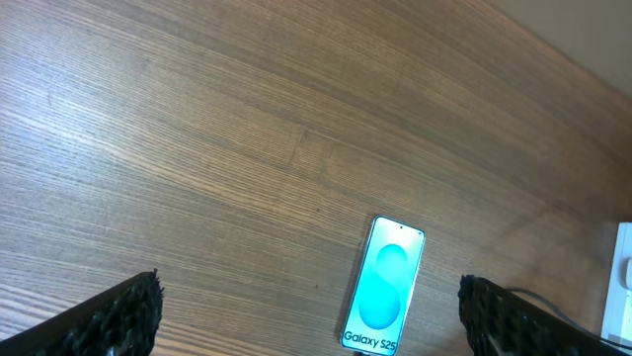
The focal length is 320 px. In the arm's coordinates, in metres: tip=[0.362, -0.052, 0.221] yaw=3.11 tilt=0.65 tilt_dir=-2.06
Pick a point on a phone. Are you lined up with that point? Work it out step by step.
Phone: pixel (385, 285)
Going straight down, the gripper lands at: (240, 238)
Gap right in the picture: about 0.160 m
Gap up in the picture: about -0.055 m
Picture right, in the arm's axes = (cos(yaw), sin(yaw)) = (cos(3.11), sin(3.11)) = (-1.000, 0.032)
Picture up, in the arm's axes = (-sin(yaw), cos(yaw)) = (-0.032, -1.000)
Move = gap right * picture right + gap up * picture up = 0.160 * (-1.000, 0.032) + (-0.055) * (-0.032, -1.000) = (-0.158, 0.060) m
Goal = tip + move = (0.362, -0.052) + (-0.158, 0.060) = (0.204, 0.008) m
Length of the move = sqrt((-0.158)^2 + 0.060^2) = 0.169 m
Lined up (within 0.02 m)? 0.169 >= 0.02, so no
